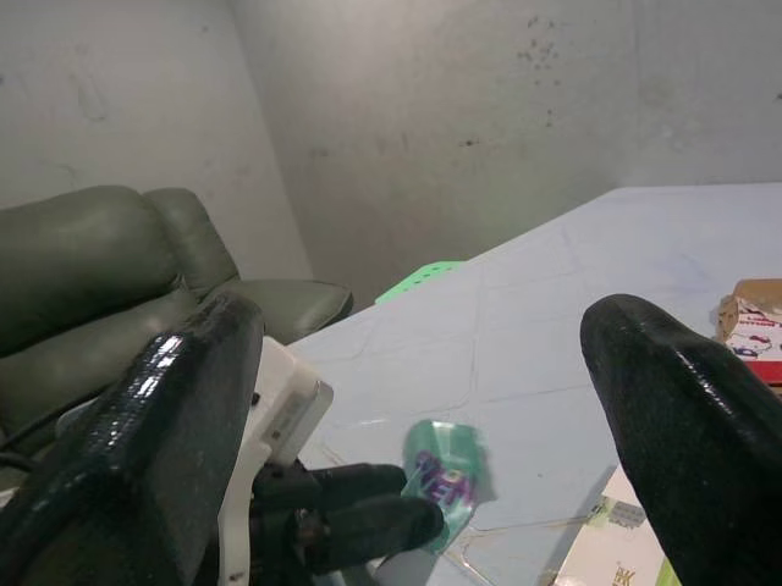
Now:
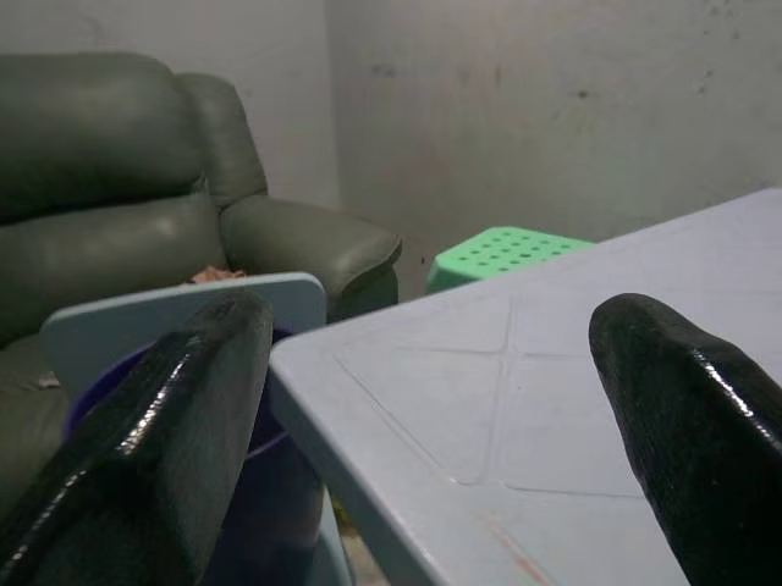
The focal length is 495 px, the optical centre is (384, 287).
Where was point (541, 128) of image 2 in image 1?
[445, 176]
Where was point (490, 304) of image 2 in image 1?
[360, 325]
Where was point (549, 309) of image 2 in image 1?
[400, 320]
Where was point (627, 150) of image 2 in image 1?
[511, 180]
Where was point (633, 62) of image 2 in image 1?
[496, 113]
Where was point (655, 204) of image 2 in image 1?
[543, 218]
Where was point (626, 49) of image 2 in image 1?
[487, 104]
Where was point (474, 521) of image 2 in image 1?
[309, 444]
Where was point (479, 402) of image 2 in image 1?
[332, 385]
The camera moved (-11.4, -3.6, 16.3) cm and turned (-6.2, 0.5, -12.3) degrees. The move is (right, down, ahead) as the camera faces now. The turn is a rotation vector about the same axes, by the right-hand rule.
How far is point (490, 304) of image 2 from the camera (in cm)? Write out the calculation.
Same point in image 1: (360, 325)
Lens distortion: small
Corrected for the turn = (360, 325) rotated by (6.2, -0.5, 12.3) degrees = (354, 265)
Parallax in x = 354 - 490 = -136 px
Pixels from centre = 354 - 384 = -30 px
Depth = (focal length · move right - pixels from centre · move ahead) / parallax = (495 · (-11.4) - (-30) · 16.3) / (-136) = (-5643 - (-489)) / (-136) = -5154 / (-136) = 37.9 cm
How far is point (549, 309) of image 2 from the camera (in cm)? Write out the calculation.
Same point in image 1: (400, 320)
Lens distortion: small
Corrected for the turn = (400, 320) rotated by (6.2, -0.5, 12.3) degrees = (394, 269)
Parallax in x = 394 - 549 = -155 px
Pixels from centre = 394 - 384 = 10 px
Depth = (focal length · move right - pixels from centre · move ahead) / parallax = (495 · (-11.4) - 10 · 16.3) / (-155) = (-5643 - 163) / (-155) = -5806 / (-155) = 37.5 cm
